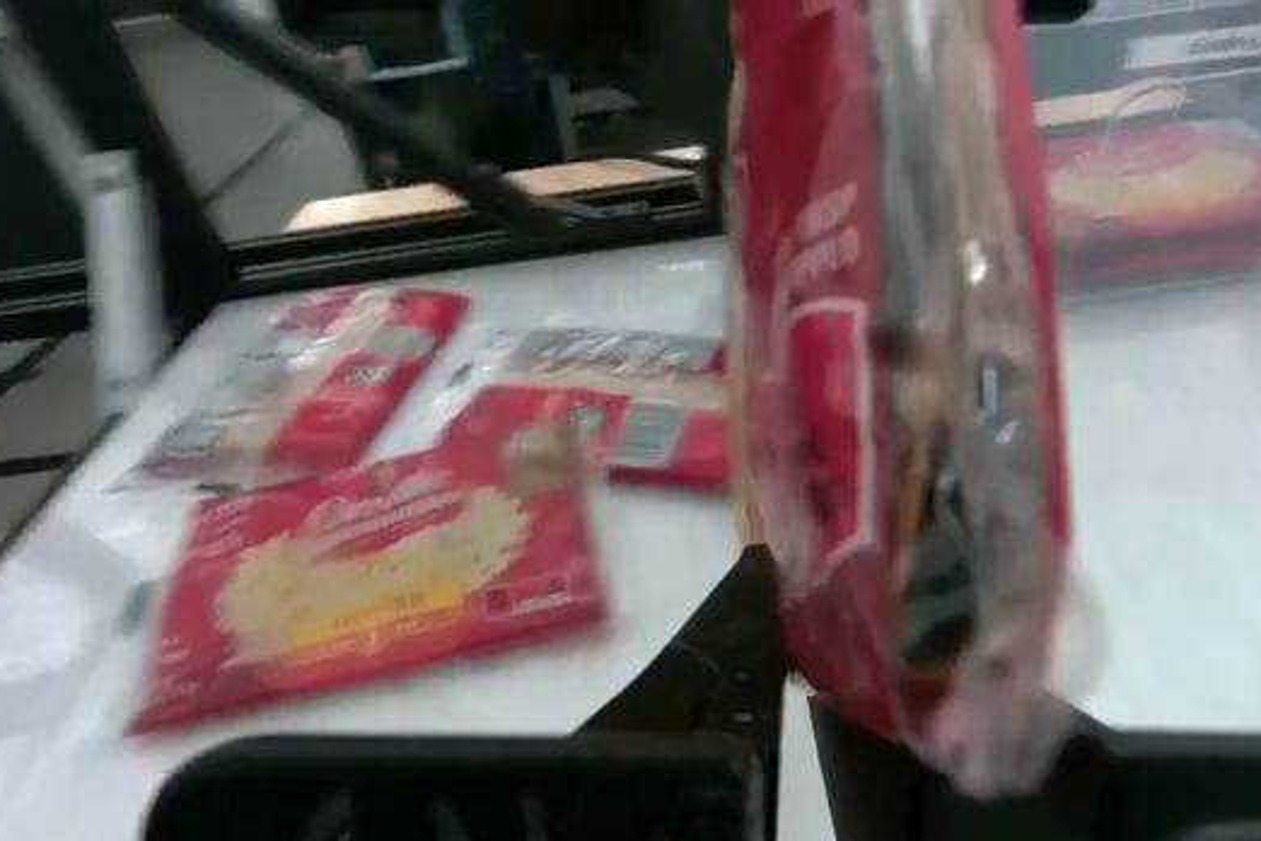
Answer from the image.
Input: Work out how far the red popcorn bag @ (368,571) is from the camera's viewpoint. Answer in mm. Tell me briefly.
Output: Seen from the camera, the red popcorn bag @ (368,571) lies at a depth of 278mm.
